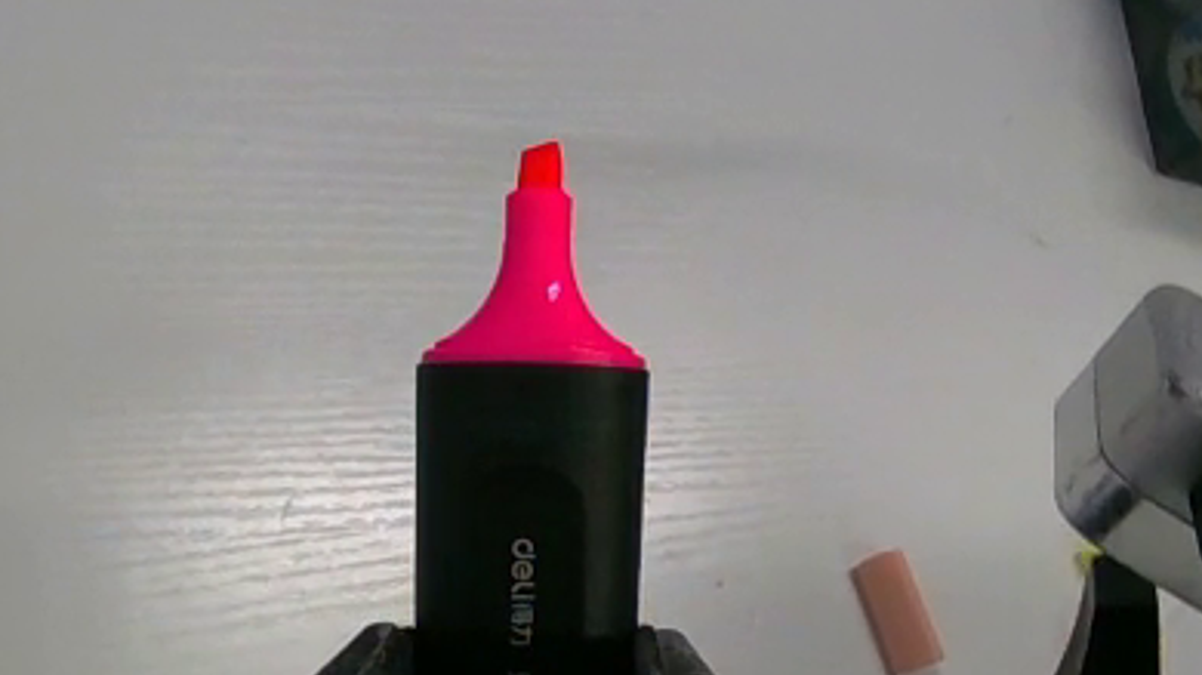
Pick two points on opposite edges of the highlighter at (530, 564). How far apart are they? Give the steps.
Physical size ≈ 2.5 cm
Opposite edges: (417, 564), (639, 564)
Size in the image = 639 - 417 = 222 px
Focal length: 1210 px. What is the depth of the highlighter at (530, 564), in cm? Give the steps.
Distance = focal length × physical size / size in the image = 1210 × 2.5 / 222 = 13.6 cm
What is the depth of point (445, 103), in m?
0.30
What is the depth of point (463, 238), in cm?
29.2
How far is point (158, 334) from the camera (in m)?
0.26
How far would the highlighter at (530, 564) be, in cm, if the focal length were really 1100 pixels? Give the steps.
Distance = focal length × physical size / size in the image = 1100 × 2.5 / 222 = 12.4 cm
